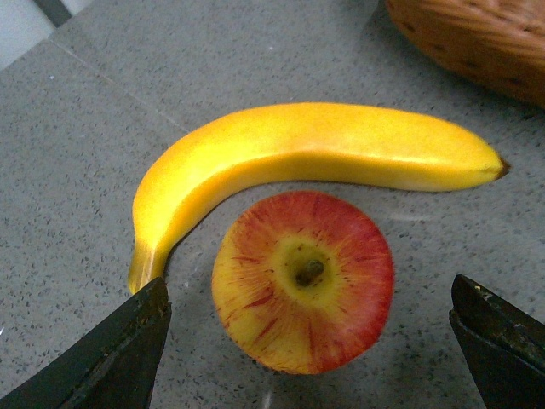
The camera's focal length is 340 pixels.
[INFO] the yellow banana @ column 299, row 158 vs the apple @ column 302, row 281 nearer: the apple
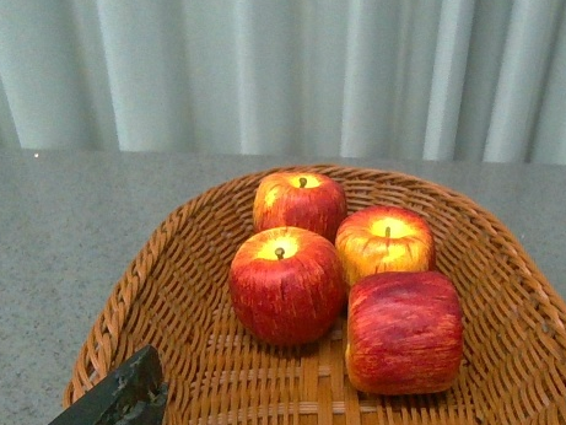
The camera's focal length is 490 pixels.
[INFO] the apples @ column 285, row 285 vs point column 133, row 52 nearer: the apples @ column 285, row 285
